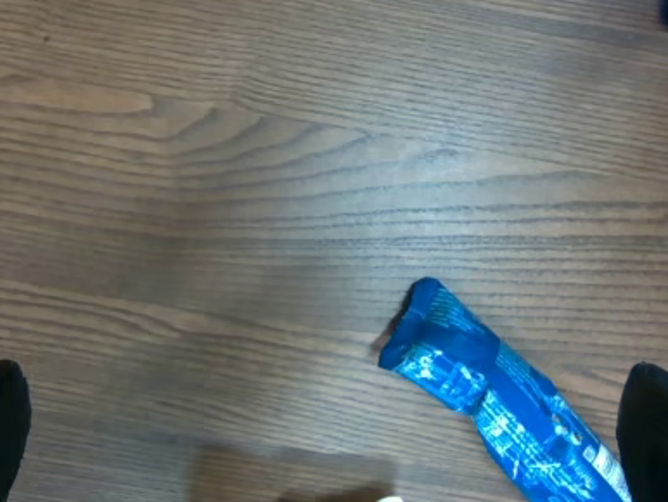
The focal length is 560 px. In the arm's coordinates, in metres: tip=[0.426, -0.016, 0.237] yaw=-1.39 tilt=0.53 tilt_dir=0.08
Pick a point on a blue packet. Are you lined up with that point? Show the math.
Blue packet: at (443, 350)
Going straight down, the gripper lands at: (292, 281)
Gap right in the picture ≈ 0.082 m
Gap up in the picture ≈ -0.035 m
Picture right, in the arm's axes = (cos(yaw), sin(yaw)) = (cos(-1.39), sin(-1.39)) = (0.180, -0.984)
Picture up, in the arm's axes = (-sin(yaw), cos(yaw)) = (0.984, 0.180)
Move = gap right * picture right + gap up * picture up = 0.082 * (0.180, -0.984) + (-0.035) * (0.984, 0.180) = (-0.020, -0.087) m
Goal = tip + move = (0.426, -0.016) + (-0.020, -0.087) = (0.406, -0.103) m
Distance to move = sqrt((-0.020)^2 + (-0.087)^2) = 0.089 m
Lined up (within 0.02 m)? 0.089 >= 0.02, so no
